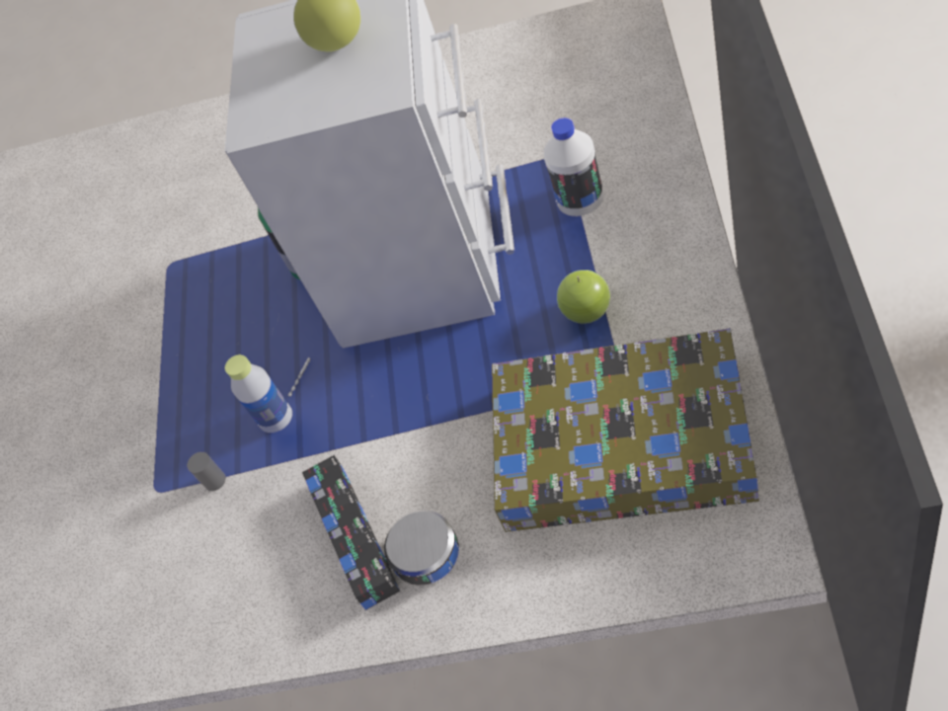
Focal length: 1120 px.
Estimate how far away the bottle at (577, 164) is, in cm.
153.1
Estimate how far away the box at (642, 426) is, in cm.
129.7
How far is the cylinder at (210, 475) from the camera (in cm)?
149.3
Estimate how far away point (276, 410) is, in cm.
147.3
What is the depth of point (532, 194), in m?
1.633
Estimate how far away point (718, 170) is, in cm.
264.6
